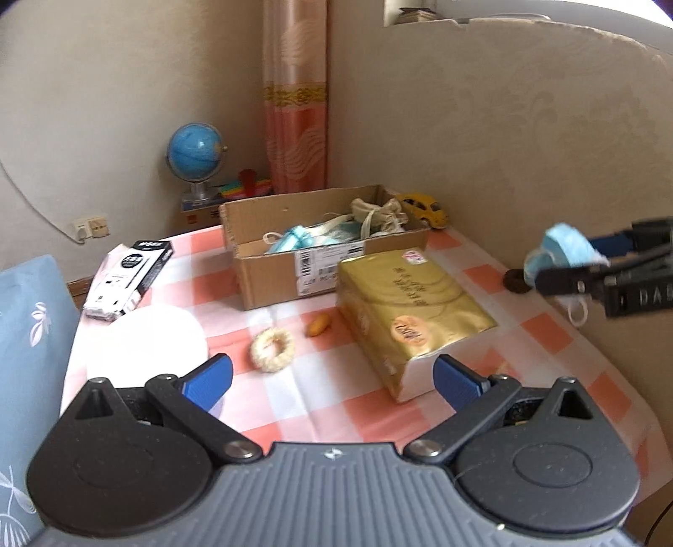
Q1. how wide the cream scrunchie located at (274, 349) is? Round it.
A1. 4 cm

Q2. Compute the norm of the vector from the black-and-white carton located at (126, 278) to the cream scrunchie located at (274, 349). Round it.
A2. 23 cm

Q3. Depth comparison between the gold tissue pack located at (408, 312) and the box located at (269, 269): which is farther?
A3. The box

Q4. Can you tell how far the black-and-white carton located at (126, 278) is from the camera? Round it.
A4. 34 cm

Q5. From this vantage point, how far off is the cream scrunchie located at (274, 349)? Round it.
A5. 28 cm

